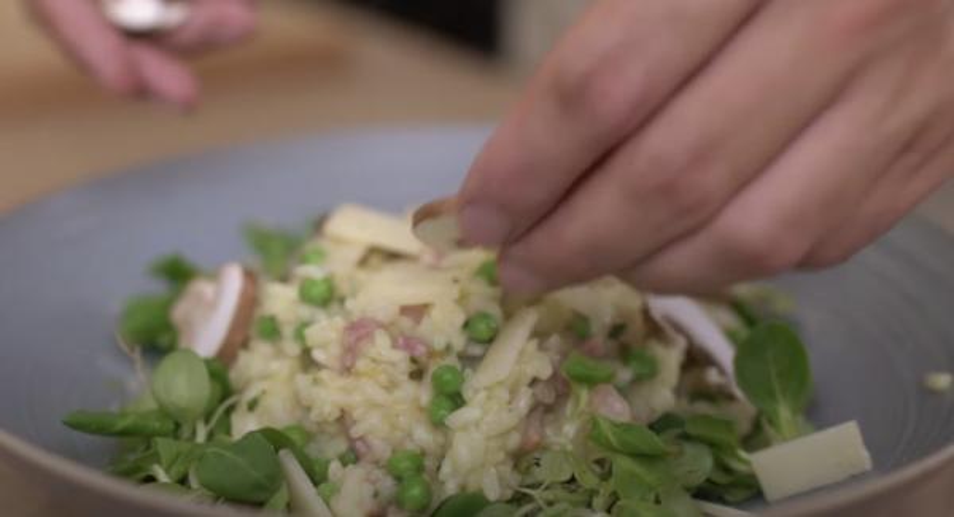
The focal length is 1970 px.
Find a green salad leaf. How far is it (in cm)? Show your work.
Position in the image: (776, 376)
Edge pixels: (762, 323), (792, 438)
Size in the image = √((792 - 762)² + (438 - 323)²) = 119 px
Physical size ≈ 2.9 cm
Depth = focal length × physical size / size in the image = 1970 × 2.9 / 119 = 48.0 cm
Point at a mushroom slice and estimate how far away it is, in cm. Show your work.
Position in the image: (217, 312)
Edge pixels: (196, 352), (242, 266)
Size in the image = √((242 - 196)² + (352 - 266)²) = 98 px
Physical size ≈ 2.6 cm
Depth = focal length × physical size / size in the image = 1970 × 2.6 / 98 = 52.3 cm
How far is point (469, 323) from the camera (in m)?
0.47
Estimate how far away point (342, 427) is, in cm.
47.5
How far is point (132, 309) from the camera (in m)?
0.55
